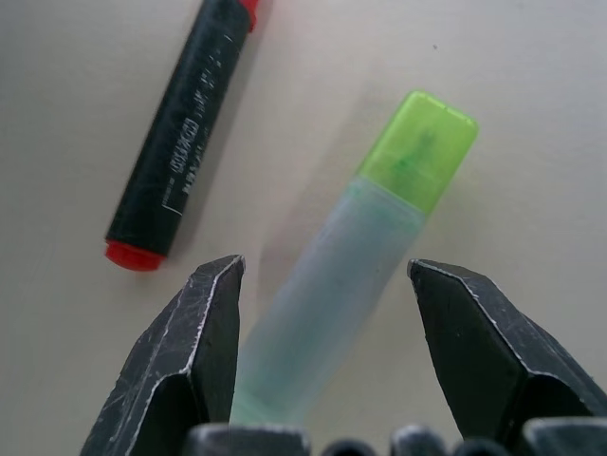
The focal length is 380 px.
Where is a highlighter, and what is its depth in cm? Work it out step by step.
Position in the image: (356, 256)
Edge pixels: (310, 244), (382, 291)
Size in pixels = √((382 - 310)² + (291 - 244)²) = 86 px
True size ≈ 2.6 cm
Distance = focal length · true size / size in pixels = 380 · 2.6 / 86 = 11.5 cm
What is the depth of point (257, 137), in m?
0.131
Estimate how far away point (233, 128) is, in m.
0.131
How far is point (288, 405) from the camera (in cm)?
10.8
